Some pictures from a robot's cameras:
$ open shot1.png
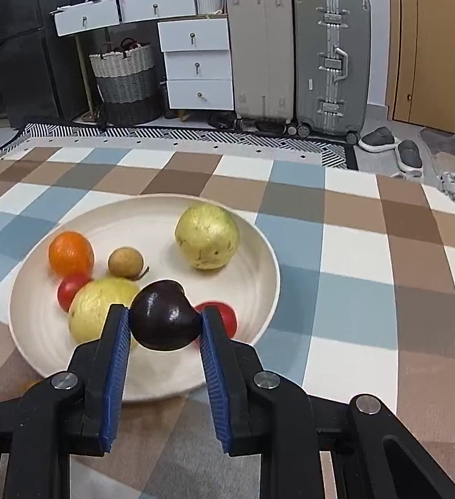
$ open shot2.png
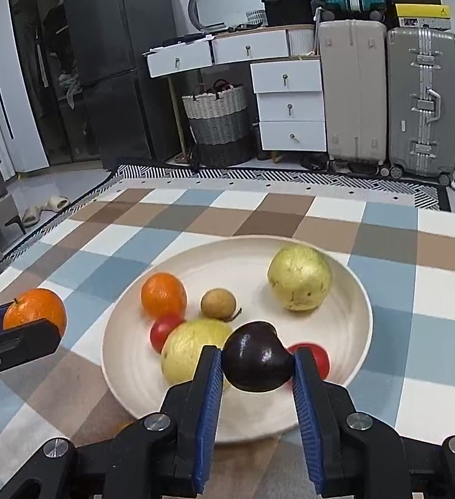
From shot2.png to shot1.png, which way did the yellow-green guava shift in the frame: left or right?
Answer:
Left.
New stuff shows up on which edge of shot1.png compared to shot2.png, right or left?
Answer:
Right.
